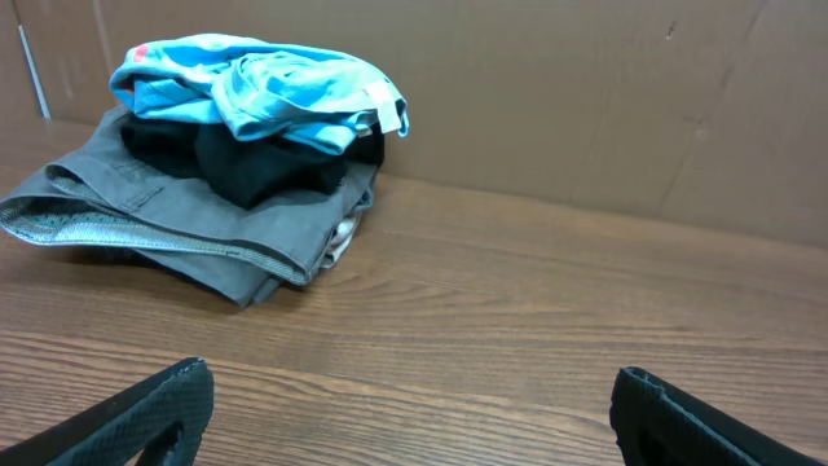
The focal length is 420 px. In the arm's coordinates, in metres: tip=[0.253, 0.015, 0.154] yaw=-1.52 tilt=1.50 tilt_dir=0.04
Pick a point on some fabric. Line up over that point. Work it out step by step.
Fabric: pixel (251, 168)
Spot straight below the gripper: below the picture
Offset right in the picture ≈ -0.117 m
Offset up in the picture ≈ 0.238 m
Picture right, in the arm's axes = (cos(yaw), sin(yaw)) = (cos(-1.52), sin(-1.52)) = (0.051, -0.999)
Picture up, in the arm's axes = (-sin(yaw), cos(yaw)) = (0.999, 0.051)
Move = offset right × picture right + offset up × picture up = -0.117 × (0.051, -0.999) + 0.238 × (0.999, 0.051) = (0.232, 0.129) m
New position = tip + move = (0.253, 0.015) + (0.232, 0.129) = (0.485, 0.144) m
Distance to move = √(0.232² + 0.129²) = 0.265 m
Lined up already (within 0.02 m)? 0.265 ≥ 0.02, so no
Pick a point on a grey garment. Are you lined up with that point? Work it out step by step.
Grey garment: pixel (98, 199)
Spot straight below the gripper: below the picture
Offset right in the picture ≈ -0.220 m
Offset up in the picture ≈ 0.209 m
Picture right, in the arm's axes = (cos(yaw), sin(yaw)) = (cos(-1.52), sin(-1.52)) = (0.051, -0.999)
Picture up, in the arm's axes = (-sin(yaw), cos(yaw)) = (0.999, 0.051)
Move = offset right × picture right + offset up × picture up = -0.220 × (0.051, -0.999) + 0.209 × (0.999, 0.051) = (0.198, 0.230) m
New position = tip + move = (0.253, 0.015) + (0.198, 0.230) = (0.451, 0.245) m
Distance to move = √(0.198² + 0.230²) = 0.303 m
Lined up (within 0.02 m)? 0.303 ≥ 0.02, so no
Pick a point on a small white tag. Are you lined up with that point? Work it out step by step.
Small white tag: pixel (378, 91)
Spot straight below the gripper: below the picture
Offset right in the picture ≈ -0.034 m
Offset up in the picture ≈ 0.329 m
Picture right, in the arm's axes = (cos(yaw), sin(yaw)) = (cos(-1.52), sin(-1.52)) = (0.051, -0.999)
Picture up, in the arm's axes = (-sin(yaw), cos(yaw)) = (0.999, 0.051)
Move = offset right × picture right + offset up × picture up = -0.034 × (0.051, -0.999) + 0.329 × (0.999, 0.051) = (0.327, 0.051) m
New position = tip + move = (0.253, 0.015) + (0.327, 0.051) = (0.580, 0.066) m
Distance to move = √(0.327² + 0.051²) = 0.331 m
Lined up (within 0.02 m)? 0.331 ≥ 0.02, so no
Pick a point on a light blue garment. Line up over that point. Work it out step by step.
Light blue garment: pixel (303, 92)
Spot straight below the gripper: below the picture
Offset right in the picture ≈ -0.091 m
Offset up in the picture ≈ 0.283 m
Picture right, in the arm's axes = (cos(yaw), sin(yaw)) = (cos(-1.52), sin(-1.52)) = (0.051, -0.999)
Picture up, in the arm's axes = (-sin(yaw), cos(yaw)) = (0.999, 0.051)
Move = offset right × picture right + offset up × picture up = -0.091 × (0.051, -0.999) + 0.283 × (0.999, 0.051) = (0.278, 0.105) m
New position = tip + move = (0.253, 0.015) + (0.278, 0.105) = (0.531, 0.120) m
Distance to move = √(0.278² + 0.105²) = 0.297 m
Lined up already (within 0.02 m)? 0.297 ≥ 0.02, so no
